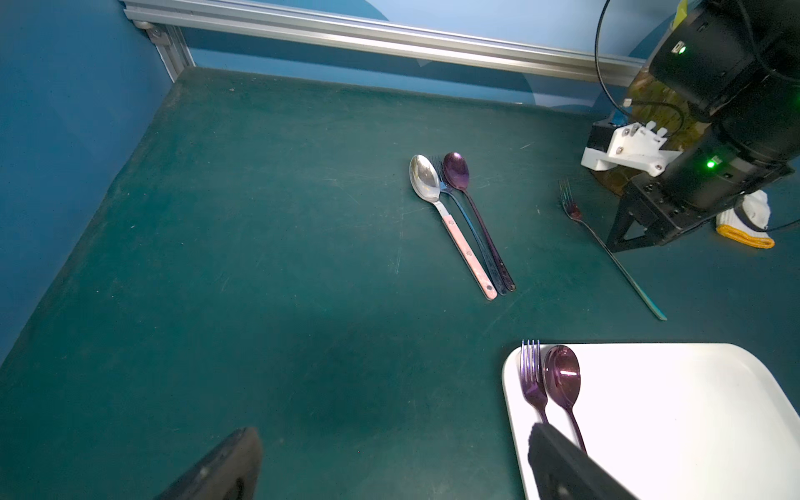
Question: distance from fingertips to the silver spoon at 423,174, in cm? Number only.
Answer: 32.1

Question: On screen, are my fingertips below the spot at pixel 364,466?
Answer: no

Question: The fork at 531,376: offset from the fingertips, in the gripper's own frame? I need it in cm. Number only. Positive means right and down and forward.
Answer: 13.2, 12.2, 13.4

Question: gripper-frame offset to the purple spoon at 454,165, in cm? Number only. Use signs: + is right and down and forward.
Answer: 8.1, -3.1, 33.5

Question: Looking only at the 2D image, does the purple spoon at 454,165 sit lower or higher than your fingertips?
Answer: higher

